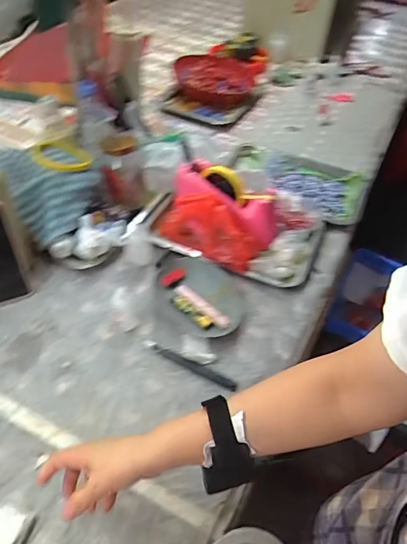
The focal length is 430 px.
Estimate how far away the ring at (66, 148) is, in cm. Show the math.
Edge pixels: (31, 149), (91, 163)
Physical size parallel to the image plane: about 11.1 cm
Size in the image = sqrt((91 - 31)^2 + (163 - 149)^2) = 62 px
Distance from the camera = focal length * physical size / size in the image = 430 * 11.1 / 62 = 77.0 cm
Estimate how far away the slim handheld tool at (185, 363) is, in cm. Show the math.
Edge pixels: (146, 343), (236, 387)
Physical size parallel to the image plane: about 14.8 cm
Size in the image = sqrt((236 - 146)^2 + (387 - 343)^2) = 100 px
Distance from the camera = focal length * physical size / size in the image = 430 * 14.8 / 100 = 63.6 cm
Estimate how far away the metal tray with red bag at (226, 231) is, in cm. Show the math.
Edge pixels: (153, 209), (313, 264)
Physical size parallel to the image plane: about 30.3 cm
Size in the image = sqrt((313 - 153)^2 + (264 - 209)^2) = 169 px
Distance from the camera = focal length * physical size / size in the image = 430 * 30.3 / 169 = 77.1 cm
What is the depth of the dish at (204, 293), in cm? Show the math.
Edge pixels: (155, 297), (243, 297)
Physical size parallel to the image plane: about 14.4 cm
Size in the image = 243 - 155 = 88 px
Distance from the camera = focal length * physical size / size in the image = 430 * 14.4 / 88 = 70.4 cm
